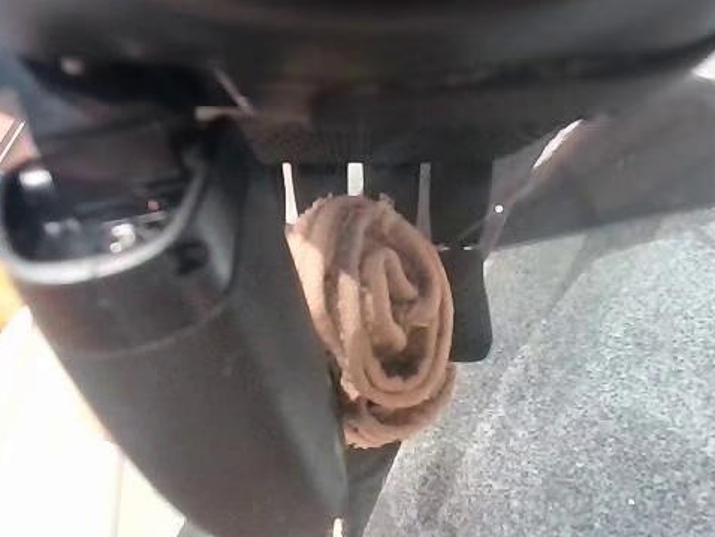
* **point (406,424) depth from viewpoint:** 10.2 centimeters
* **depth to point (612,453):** 40.0 centimeters
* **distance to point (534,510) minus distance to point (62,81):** 36.5 centimeters
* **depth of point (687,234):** 45.9 centimeters
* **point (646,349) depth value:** 42.8 centimeters
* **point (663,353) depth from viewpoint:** 41.8 centimeters
